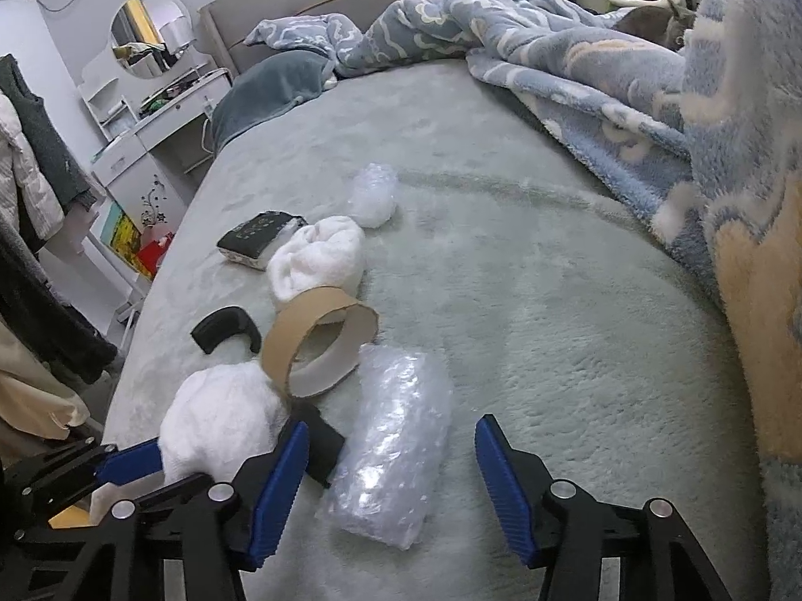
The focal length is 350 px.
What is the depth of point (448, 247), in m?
0.205
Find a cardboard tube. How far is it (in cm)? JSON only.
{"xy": [307, 379], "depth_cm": 17.3}
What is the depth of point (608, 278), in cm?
15.1
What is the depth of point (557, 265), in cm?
17.0
